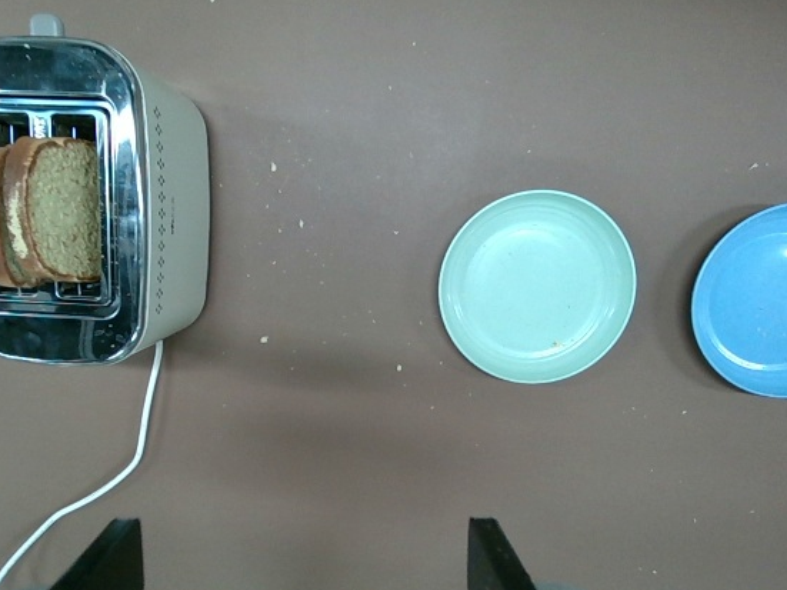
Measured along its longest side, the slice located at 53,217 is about 10.1 cm.
